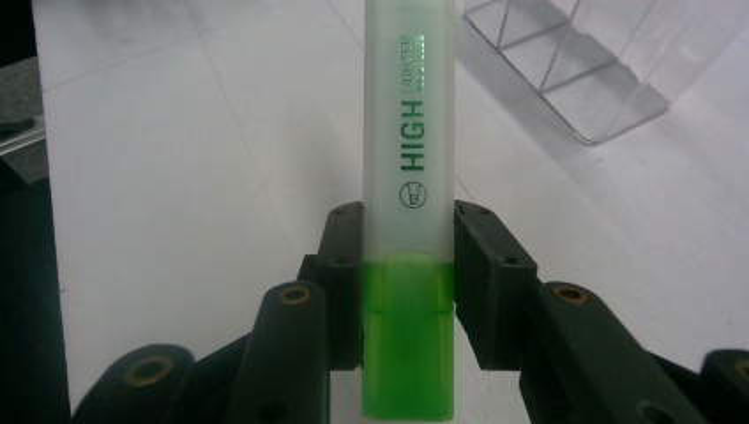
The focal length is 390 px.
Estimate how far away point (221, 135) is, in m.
0.222
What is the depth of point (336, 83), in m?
0.234
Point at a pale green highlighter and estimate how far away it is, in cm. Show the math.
Pixel: (408, 90)
Opposite edges: (366, 210), (451, 210)
Span in pixels = 451 - 366 = 85 px
True span ~ 1.9 cm
Depth = focal length * true span / span in pixels = 390 * 1.9 / 85 = 8.7 cm
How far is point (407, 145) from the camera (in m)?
0.084
